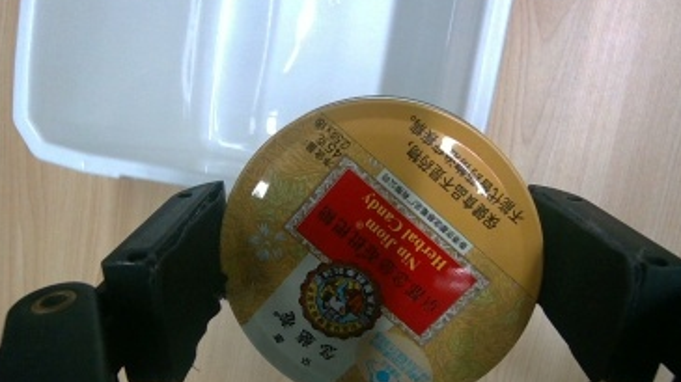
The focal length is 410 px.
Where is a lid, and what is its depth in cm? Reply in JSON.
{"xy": [381, 237], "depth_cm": 8.3}
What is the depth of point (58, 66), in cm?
16.9
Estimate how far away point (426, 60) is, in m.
0.248
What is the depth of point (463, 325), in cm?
8.5
